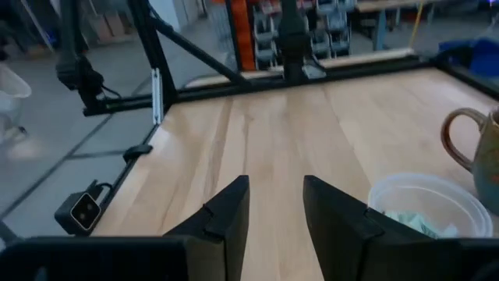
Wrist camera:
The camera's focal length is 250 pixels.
Horizontally, the mug is offset from the gripper to the right.
The fingertips would draw level with the mug after a forward move of 5.9 inches.
